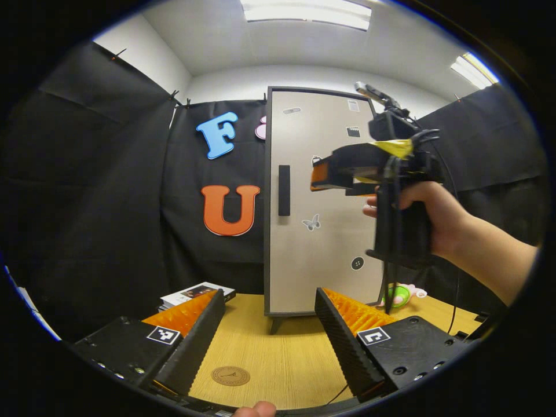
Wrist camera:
the spot at [405, 107] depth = 1.151 m
farther object (the spot at [232, 255] | the spot at [265, 73]) = the spot at [265, 73]
the spot at [151, 150] depth (from camera) = 0.774 m
